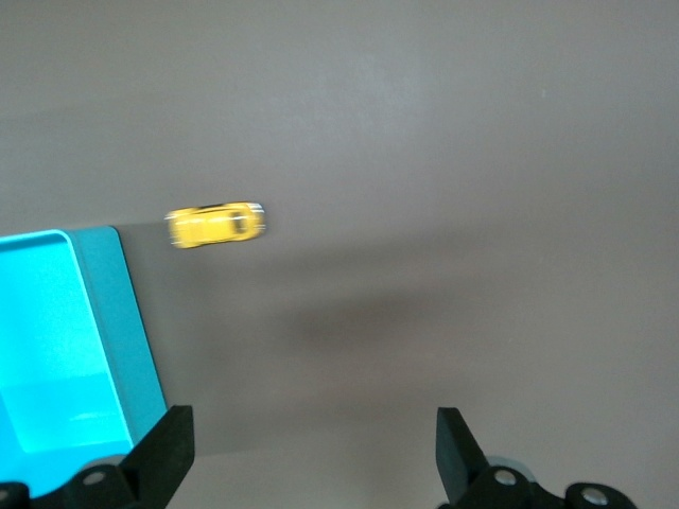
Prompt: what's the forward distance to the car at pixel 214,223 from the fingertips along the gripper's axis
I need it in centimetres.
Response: Close to 33.1cm.

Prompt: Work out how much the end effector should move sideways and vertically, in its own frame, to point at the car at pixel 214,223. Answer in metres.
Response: The sideways and vertical offset from the gripper's axis to the car at pixel 214,223 is 0.142m to the left and 0.076m up.

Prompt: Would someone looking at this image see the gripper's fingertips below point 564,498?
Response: No.

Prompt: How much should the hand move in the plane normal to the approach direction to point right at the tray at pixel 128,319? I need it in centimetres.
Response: The gripper should go 25.4cm to the left and 4.2cm down.

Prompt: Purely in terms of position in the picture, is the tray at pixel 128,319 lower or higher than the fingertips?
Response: In the picture, the tray at pixel 128,319 appears higher than the fingertips.

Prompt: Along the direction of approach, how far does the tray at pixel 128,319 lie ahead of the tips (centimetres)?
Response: The tray at pixel 128,319 is 33.7cm ahead.

